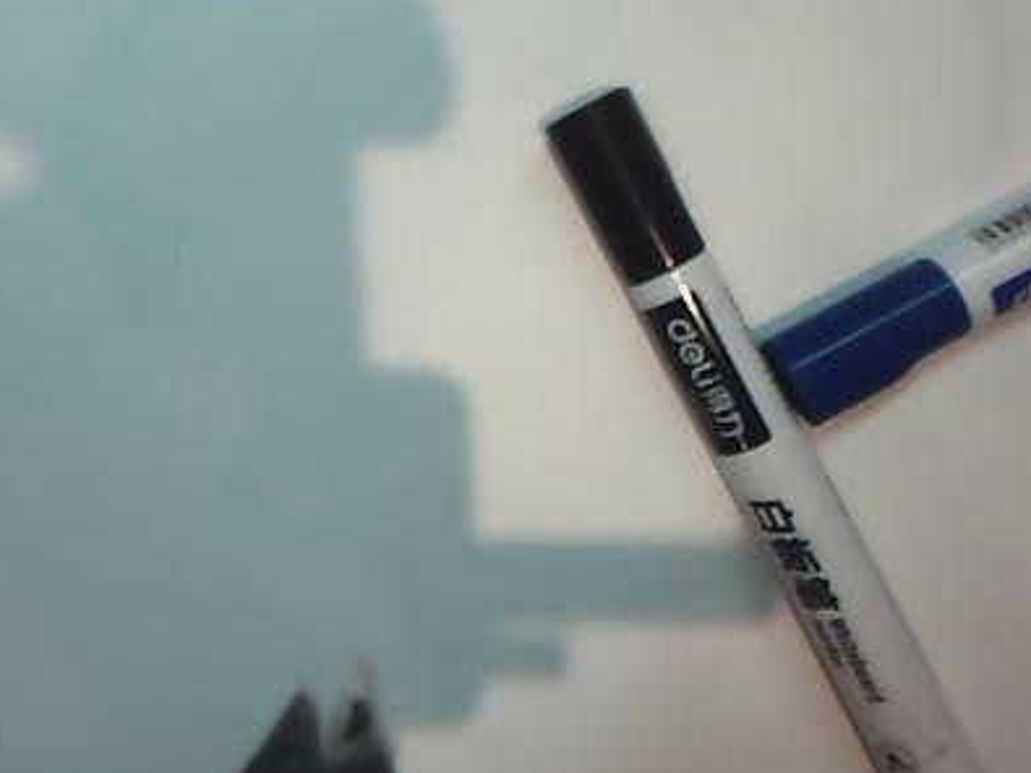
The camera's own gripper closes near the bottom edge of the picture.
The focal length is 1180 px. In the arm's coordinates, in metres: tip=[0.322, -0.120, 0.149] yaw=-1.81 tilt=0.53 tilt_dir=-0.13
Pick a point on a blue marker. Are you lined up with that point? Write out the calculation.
Blue marker: pixel (857, 338)
Going straight down, the gripper lands at: (431, 494)
Error right in the image ≈ 0.070 m
Error up in the image ≈ 0.030 m
Image right, in the arm's axes = (cos(yaw), sin(yaw)) = (cos(-1.81), sin(-1.81)) = (-0.237, -0.972)
Image up, in the arm's axes = (-sin(yaw), cos(yaw)) = (0.972, -0.237)
Move = error right · image right + error up · image up = 0.070 · (-0.237, -0.972) + 0.030 · (0.972, -0.237) = (0.013, -0.075) m
New position = tip + move = (0.322, -0.120) + (0.013, -0.075) = (0.335, -0.195) m
Distance to move = √(0.013² + (-0.075)²) = 0.076 m
Lined up (within 0.02 m)? 0.076 ≥ 0.02, so no
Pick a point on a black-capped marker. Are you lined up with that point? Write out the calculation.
Black-capped marker: pixel (609, 155)
Going straight down, the gripper lands at: (431, 494)
Error right in the image ≈ 0.029 m
Error up in the image ≈ 0.059 m
Image right, in the arm's axes = (cos(yaw), sin(yaw)) = (cos(-1.81), sin(-1.81)) = (-0.237, -0.972)
Image up, in the arm's axes = (-sin(yaw), cos(yaw)) = (0.972, -0.237)
Move = error right · image right + error up · image up = 0.029 · (-0.237, -0.972) + 0.059 · (0.972, -0.237) = (0.050, -0.042) m
New position = tip + move = (0.322, -0.120) + (0.050, -0.042) = (0.372, -0.162) m
Distance to move = √(0.050² + (-0.042)²) = 0.065 m
Lined up (within 0.02 m)? 0.065 ≥ 0.02, so no
